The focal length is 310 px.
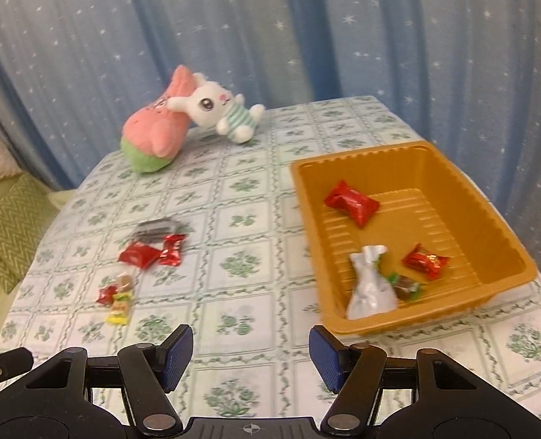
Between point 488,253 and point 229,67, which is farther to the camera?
point 229,67

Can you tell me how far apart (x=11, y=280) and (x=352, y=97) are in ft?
4.670

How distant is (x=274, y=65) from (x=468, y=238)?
2.148 ft

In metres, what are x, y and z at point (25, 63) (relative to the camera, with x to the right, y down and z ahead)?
(-1.002, -0.707, 0.908)

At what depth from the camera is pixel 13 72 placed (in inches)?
36.32

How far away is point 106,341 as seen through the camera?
32.9 cm

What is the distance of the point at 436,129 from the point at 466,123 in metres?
0.099

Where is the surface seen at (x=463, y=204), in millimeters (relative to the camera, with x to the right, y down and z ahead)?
(232, -24, 330)

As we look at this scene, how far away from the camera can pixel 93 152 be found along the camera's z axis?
3.840 ft

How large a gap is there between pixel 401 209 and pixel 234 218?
0.240 meters

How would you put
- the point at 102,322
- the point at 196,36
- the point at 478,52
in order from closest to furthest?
1. the point at 102,322
2. the point at 478,52
3. the point at 196,36

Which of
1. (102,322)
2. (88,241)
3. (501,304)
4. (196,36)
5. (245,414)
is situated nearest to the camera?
(245,414)

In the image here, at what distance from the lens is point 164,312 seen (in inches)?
13.84

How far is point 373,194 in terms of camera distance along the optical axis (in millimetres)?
441

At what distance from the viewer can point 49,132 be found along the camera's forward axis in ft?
3.729

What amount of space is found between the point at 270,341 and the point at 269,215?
0.655 ft

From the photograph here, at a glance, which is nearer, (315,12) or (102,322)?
(102,322)

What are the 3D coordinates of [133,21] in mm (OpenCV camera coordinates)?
(-416, -651, 794)

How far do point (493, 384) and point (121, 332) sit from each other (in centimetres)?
41.2

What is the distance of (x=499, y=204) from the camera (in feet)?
2.884

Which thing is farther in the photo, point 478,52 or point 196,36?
point 196,36

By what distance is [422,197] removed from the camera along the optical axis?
1.372ft

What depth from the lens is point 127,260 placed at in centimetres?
42.4
